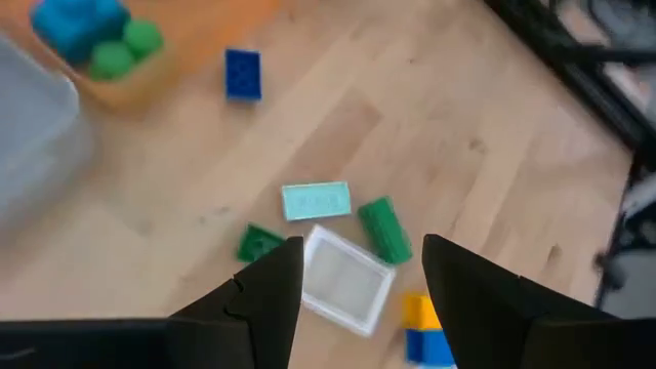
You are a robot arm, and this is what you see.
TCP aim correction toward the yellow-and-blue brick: right 8 centimetres; down 17 centimetres
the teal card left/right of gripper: left
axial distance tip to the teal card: 19 centimetres
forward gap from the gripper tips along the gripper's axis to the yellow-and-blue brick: 14 centimetres
